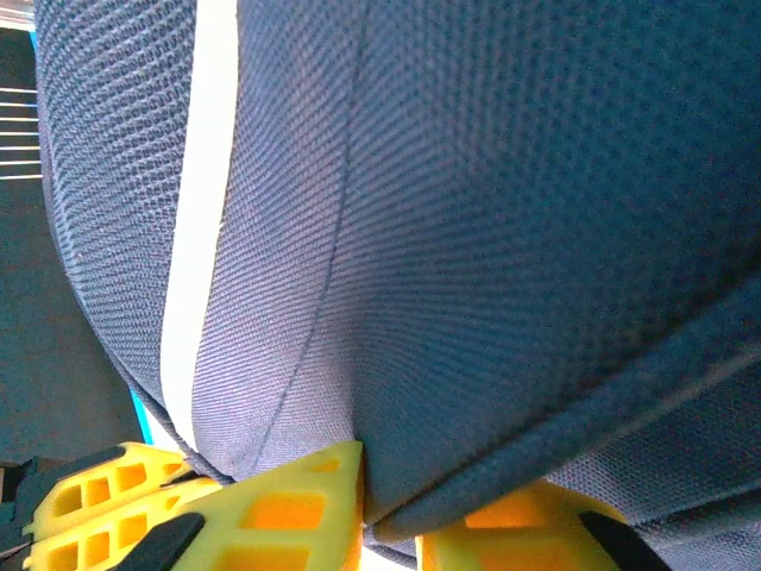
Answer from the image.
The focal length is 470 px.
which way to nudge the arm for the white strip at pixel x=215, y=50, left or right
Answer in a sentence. Aligning the TCP with the white strip at pixel x=215, y=50 requires a shift to the left.
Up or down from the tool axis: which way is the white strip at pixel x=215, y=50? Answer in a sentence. In the gripper's frame, pointing straight at the white strip at pixel x=215, y=50 requires the gripper to move up.
